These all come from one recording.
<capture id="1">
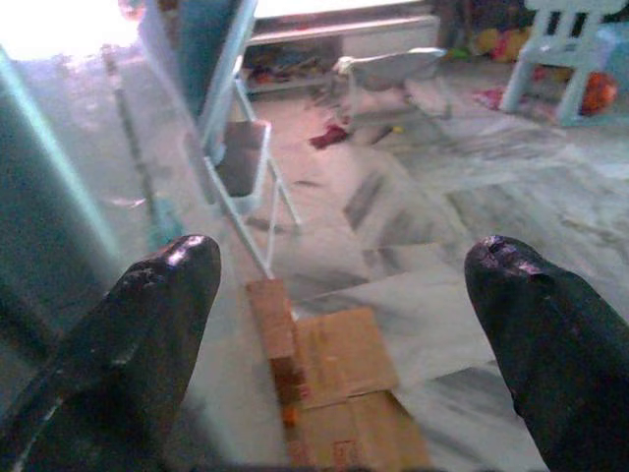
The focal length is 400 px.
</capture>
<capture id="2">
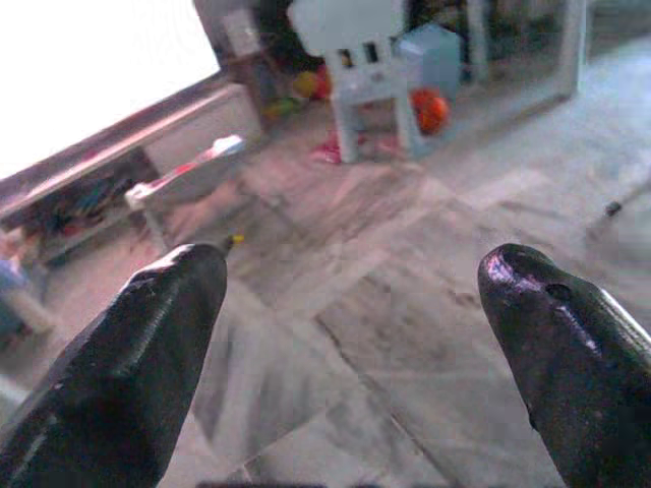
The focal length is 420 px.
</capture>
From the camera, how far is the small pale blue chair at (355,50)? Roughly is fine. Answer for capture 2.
About 1.40 m.
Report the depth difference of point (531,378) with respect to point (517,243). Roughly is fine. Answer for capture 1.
About -0.02 m.
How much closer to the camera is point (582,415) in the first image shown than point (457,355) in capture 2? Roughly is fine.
0.85 m.
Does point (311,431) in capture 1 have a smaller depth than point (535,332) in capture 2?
Nope.
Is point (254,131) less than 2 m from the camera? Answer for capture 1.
Yep.
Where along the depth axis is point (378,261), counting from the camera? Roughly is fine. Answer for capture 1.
About 1.18 m.
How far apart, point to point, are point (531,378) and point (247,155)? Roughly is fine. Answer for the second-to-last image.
About 0.89 m.
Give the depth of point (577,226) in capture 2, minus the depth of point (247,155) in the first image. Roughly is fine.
0.18 m.
